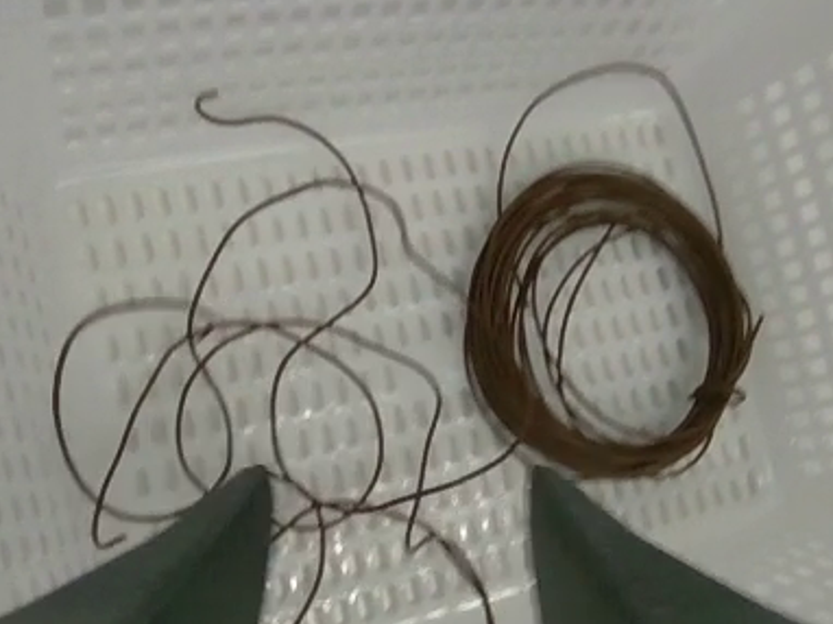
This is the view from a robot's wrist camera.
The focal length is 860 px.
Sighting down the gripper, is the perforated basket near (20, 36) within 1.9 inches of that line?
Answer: no
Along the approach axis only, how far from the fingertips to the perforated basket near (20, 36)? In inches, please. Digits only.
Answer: 5.6
